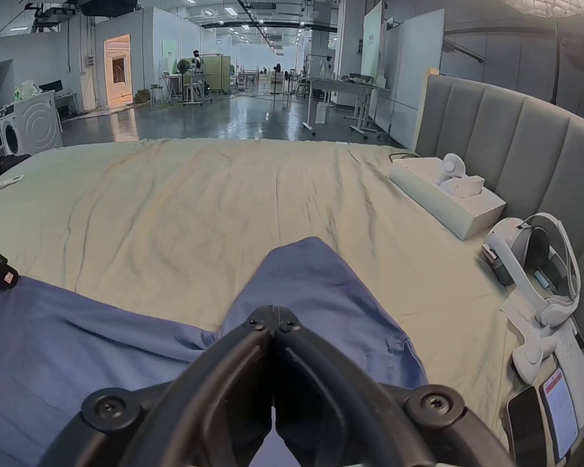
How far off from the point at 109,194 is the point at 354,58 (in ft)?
19.70

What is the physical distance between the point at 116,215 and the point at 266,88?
6472 mm

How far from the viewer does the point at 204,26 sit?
4.75 m

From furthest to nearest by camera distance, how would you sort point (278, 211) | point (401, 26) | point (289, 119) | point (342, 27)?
point (342, 27), point (289, 119), point (401, 26), point (278, 211)

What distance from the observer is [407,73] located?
2.42 m

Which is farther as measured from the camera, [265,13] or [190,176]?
[265,13]

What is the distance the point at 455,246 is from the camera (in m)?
0.41

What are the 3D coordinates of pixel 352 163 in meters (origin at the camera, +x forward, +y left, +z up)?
(0.710, -0.195, 0.217)

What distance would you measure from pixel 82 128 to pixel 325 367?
592.0 centimetres

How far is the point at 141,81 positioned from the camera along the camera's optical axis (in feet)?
15.98

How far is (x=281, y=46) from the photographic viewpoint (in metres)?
5.33

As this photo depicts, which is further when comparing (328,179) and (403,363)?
(328,179)

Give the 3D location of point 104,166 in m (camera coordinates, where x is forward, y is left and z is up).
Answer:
(0.574, 0.599, 0.202)

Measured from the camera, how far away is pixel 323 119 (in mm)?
3458

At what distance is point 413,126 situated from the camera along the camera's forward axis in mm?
2458

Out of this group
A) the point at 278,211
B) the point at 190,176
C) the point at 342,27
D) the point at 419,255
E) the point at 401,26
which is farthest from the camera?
the point at 342,27

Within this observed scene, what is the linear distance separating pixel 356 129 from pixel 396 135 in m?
0.60

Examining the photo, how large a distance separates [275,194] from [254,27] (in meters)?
7.36

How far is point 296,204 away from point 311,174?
0.17m

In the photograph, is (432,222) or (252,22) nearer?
(432,222)

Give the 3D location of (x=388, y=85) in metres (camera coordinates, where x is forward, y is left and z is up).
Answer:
(3.054, -1.596, 2.284)

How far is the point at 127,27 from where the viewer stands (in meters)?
3.78

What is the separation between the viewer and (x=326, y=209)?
1.573ft
